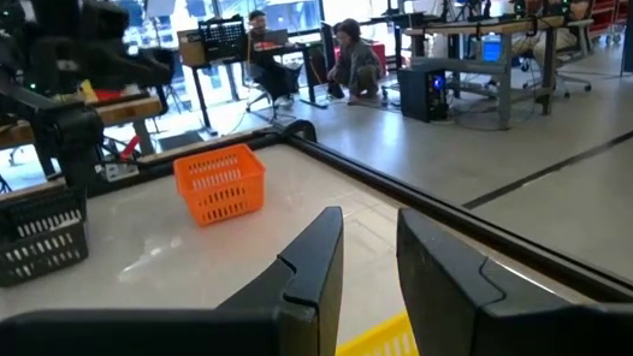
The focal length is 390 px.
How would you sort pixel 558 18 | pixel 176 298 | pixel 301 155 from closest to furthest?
1. pixel 176 298
2. pixel 301 155
3. pixel 558 18

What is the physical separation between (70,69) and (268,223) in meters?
0.304

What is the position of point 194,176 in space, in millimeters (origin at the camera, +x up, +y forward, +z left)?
(3, 616, 187)

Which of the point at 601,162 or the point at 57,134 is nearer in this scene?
the point at 57,134

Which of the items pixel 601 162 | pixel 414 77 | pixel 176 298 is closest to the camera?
pixel 176 298

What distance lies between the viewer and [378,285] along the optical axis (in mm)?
343

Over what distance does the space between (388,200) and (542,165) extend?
6.899 feet

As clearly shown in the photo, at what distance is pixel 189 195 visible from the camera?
49.3 cm

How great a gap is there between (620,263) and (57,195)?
1780 mm

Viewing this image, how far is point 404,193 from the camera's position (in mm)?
512

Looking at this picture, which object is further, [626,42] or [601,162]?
[626,42]

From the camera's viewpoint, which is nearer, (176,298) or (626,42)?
(176,298)

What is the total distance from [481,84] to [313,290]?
12.841ft

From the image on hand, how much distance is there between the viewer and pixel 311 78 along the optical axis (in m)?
3.928

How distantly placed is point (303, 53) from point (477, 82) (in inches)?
67.30

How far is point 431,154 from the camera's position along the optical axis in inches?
102.20

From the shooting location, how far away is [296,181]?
0.604 meters

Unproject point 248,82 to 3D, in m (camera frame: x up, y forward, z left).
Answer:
(0.919, 3.783, 0.647)

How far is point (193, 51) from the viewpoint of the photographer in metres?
3.218

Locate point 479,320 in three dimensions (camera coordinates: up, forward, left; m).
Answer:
(-0.022, 0.060, -0.025)

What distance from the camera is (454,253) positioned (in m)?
0.077

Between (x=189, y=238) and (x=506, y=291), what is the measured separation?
453 millimetres

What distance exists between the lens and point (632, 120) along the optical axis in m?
2.628
